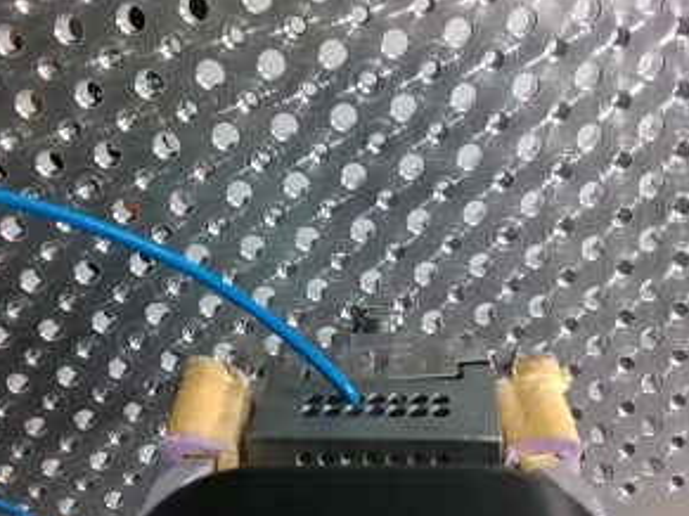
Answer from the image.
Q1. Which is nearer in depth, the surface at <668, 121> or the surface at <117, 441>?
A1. the surface at <668, 121>

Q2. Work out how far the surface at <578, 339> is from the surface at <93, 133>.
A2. 18.3 centimeters

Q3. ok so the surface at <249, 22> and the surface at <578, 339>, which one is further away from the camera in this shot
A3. The surface at <578, 339> is the more distant one.

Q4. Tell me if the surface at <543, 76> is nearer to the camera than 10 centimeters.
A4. No.

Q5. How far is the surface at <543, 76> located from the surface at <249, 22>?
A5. About 9.3 centimeters, straight-line.

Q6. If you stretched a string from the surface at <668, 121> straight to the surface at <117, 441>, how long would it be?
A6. It comes to 23.0 centimeters.

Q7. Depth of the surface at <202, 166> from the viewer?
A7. Approximately 23.9 centimeters.

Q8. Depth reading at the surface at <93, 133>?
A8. Its depth is about 23.5 centimeters.

